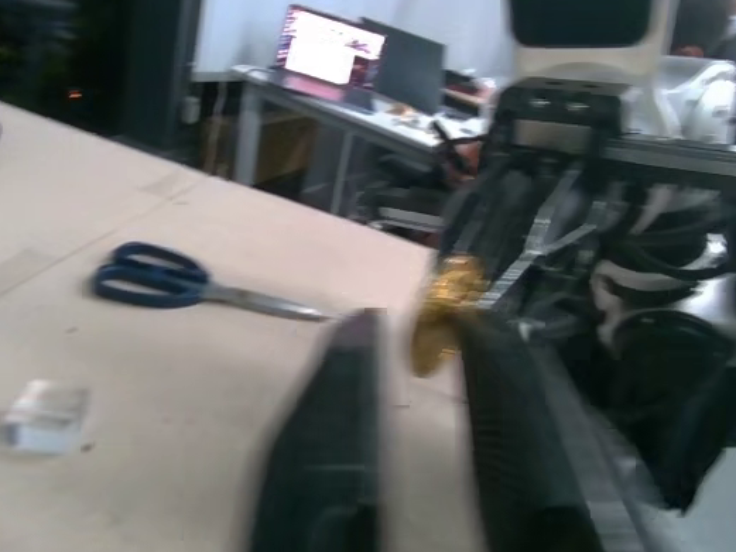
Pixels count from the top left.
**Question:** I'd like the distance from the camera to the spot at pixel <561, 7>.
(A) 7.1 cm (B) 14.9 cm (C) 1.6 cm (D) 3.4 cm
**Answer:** B

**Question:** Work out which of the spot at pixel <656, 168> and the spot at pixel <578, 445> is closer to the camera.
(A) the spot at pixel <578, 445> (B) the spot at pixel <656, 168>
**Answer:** A

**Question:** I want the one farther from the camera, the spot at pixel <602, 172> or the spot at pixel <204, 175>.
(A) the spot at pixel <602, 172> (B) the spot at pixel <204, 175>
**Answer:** B

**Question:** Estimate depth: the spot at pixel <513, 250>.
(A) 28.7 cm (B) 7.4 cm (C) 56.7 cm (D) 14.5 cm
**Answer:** D

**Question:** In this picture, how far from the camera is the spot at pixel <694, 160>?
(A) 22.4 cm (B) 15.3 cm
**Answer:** B

